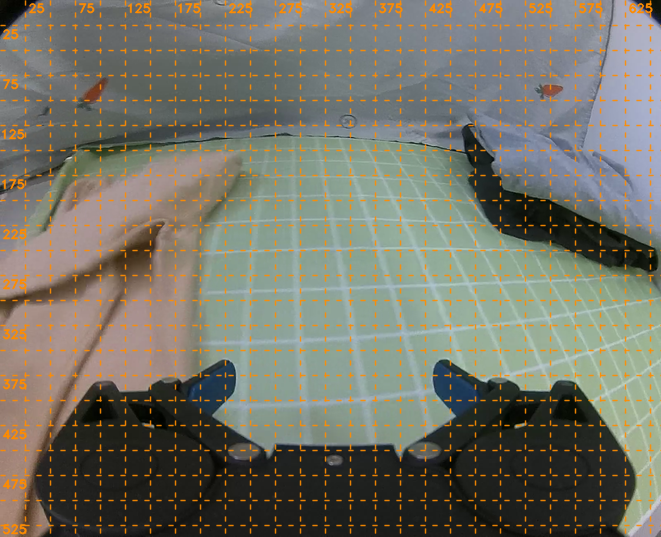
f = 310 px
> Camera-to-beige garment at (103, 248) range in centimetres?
22.1 cm
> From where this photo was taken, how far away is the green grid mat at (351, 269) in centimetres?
25.2 cm
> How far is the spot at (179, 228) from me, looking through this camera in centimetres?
26.8 cm
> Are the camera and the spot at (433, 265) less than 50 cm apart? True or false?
true
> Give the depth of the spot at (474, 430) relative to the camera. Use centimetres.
6.0 cm
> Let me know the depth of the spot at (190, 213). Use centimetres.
28.1 cm
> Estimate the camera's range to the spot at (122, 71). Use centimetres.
29.5 cm
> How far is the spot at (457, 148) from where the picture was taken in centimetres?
48.3 cm
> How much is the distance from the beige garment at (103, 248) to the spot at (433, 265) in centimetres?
30.3 cm
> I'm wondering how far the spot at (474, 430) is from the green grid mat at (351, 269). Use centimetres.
19.8 cm
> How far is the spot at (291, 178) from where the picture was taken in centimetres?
35.0 cm
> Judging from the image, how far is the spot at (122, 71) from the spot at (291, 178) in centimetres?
34.6 cm
